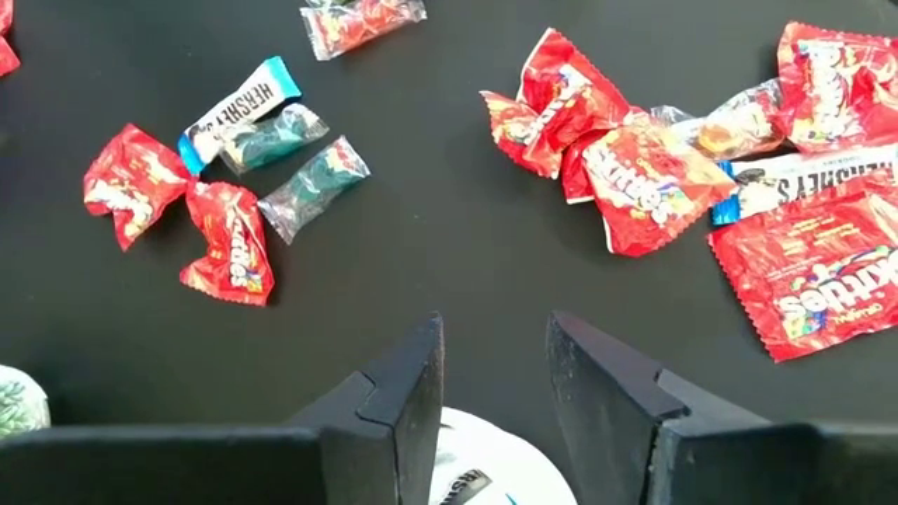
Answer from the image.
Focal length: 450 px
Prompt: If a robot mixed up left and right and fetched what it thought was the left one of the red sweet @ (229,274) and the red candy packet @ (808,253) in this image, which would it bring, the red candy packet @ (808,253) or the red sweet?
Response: the red candy packet

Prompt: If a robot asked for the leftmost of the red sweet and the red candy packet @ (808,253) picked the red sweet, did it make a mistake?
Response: no

